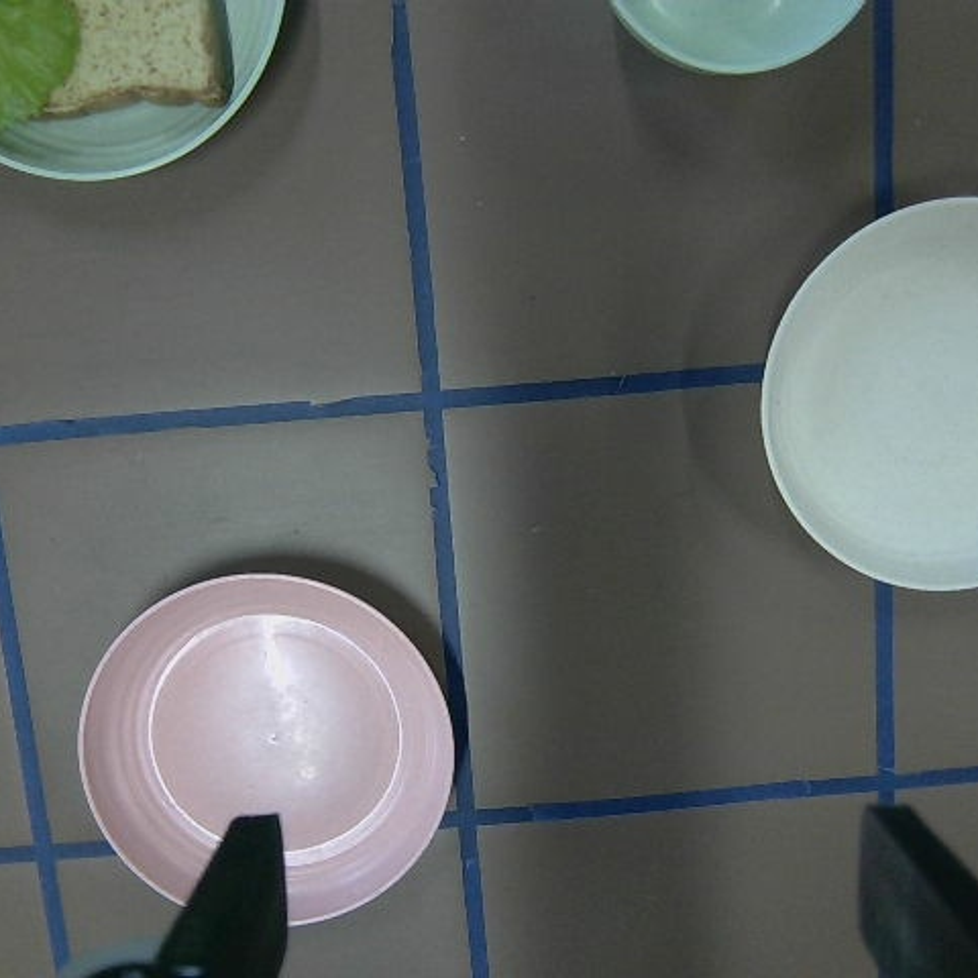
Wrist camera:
1. Poking the cream plate at (954, 394) so it moves away from the image's vertical centre line: left or right side?
1: right
2: left
2
2. Which side of the cream plate at (954, 394) would you tap to send it toward the middle of the picture, left or right?
1: right
2: left
1
3. If arms enter from the left and right edges of the photo and the nearer arm always does the grasp, should the left arm take the pink plate at (267, 748)?
1: yes
2: no
1
